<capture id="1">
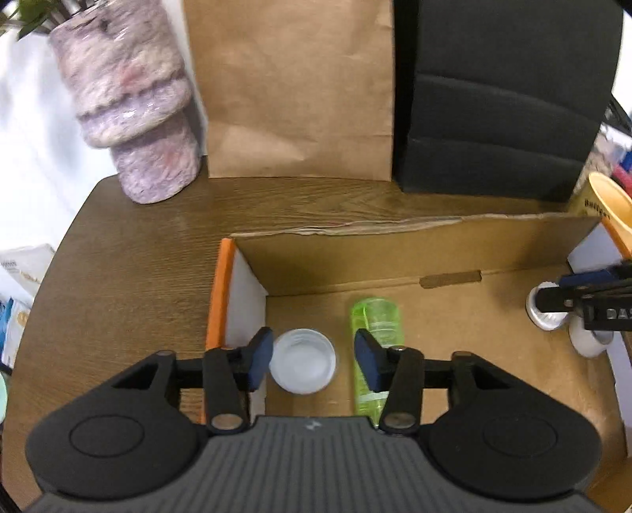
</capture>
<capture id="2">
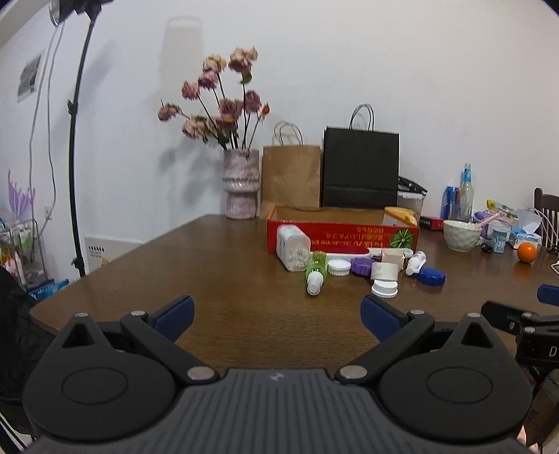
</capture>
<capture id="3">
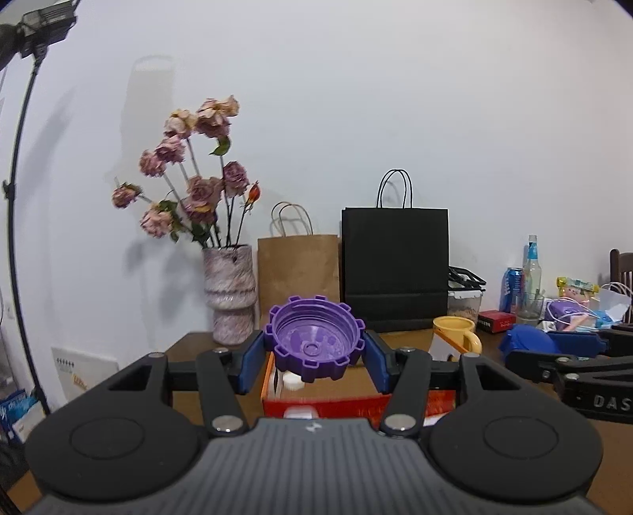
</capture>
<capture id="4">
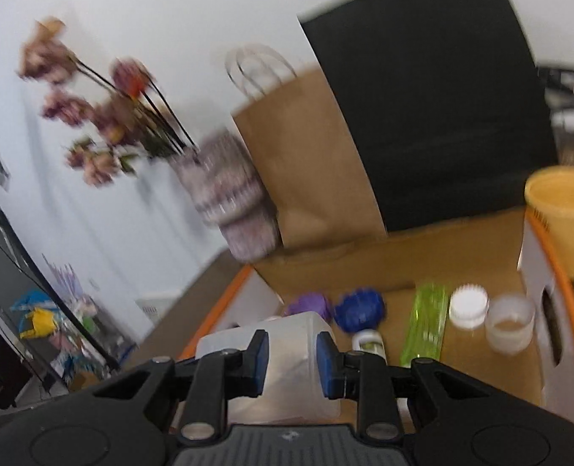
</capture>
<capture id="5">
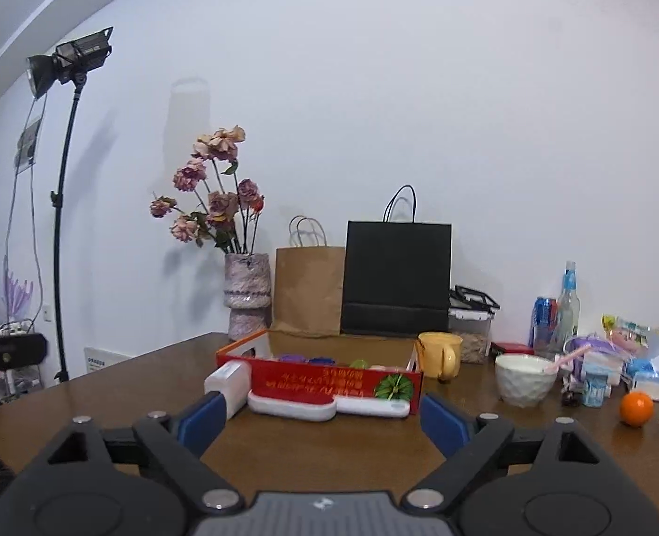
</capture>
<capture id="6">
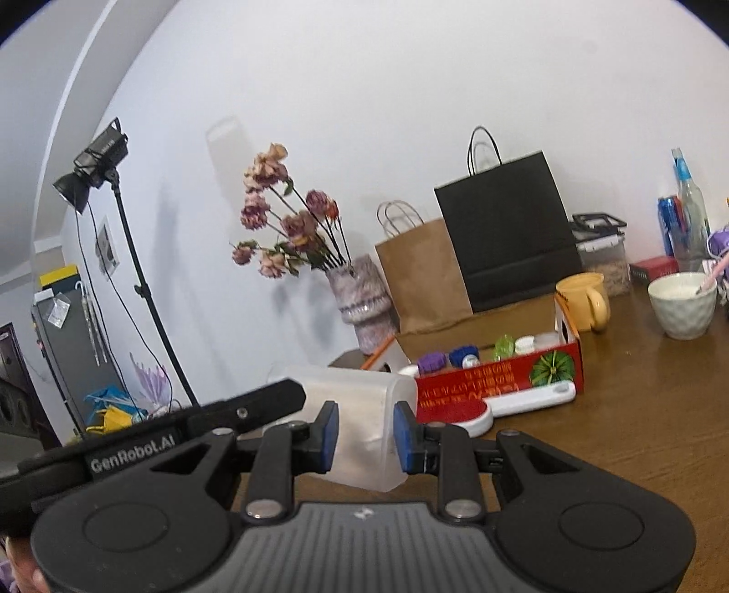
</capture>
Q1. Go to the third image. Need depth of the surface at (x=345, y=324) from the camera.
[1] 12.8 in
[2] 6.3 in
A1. [2]

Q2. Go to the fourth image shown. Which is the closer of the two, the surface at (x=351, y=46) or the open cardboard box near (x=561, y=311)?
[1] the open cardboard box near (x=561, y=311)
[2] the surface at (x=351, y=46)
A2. [1]

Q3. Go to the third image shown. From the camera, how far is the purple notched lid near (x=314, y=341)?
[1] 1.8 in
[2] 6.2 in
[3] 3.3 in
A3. [2]

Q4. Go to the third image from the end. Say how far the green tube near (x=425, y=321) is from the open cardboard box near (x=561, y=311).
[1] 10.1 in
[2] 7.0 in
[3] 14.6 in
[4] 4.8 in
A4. [4]

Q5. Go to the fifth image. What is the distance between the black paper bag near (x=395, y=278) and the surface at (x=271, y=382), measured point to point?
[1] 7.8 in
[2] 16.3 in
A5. [2]

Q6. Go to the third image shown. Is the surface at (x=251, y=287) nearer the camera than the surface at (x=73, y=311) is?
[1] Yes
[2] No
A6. [1]

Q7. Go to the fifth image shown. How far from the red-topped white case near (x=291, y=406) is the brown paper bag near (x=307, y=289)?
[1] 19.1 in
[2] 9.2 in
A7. [1]

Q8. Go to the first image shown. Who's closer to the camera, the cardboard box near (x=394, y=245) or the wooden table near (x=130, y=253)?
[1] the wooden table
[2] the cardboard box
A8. [2]

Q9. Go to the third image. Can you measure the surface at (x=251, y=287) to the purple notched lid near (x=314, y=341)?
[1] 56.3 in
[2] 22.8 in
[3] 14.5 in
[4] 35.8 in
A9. [2]

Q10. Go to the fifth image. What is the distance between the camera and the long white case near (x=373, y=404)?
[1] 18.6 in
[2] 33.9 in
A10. [1]

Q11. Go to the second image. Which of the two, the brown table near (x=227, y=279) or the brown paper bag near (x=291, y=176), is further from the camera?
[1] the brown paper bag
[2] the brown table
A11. [1]

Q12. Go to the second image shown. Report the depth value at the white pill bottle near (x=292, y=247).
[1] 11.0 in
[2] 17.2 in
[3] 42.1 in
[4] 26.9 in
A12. [2]

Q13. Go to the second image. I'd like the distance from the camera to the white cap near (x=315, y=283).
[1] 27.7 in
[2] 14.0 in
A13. [2]

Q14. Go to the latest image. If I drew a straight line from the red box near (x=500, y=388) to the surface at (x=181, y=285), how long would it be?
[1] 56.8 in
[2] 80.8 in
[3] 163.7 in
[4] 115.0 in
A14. [1]

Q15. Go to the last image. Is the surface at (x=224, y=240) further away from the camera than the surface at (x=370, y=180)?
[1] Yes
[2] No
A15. [1]

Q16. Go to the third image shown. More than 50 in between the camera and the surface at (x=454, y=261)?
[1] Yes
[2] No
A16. [2]

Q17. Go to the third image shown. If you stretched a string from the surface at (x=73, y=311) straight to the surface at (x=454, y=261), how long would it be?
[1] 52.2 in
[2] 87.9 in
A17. [1]

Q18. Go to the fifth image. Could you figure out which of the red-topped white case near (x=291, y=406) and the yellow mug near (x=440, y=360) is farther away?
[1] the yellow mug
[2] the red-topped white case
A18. [1]

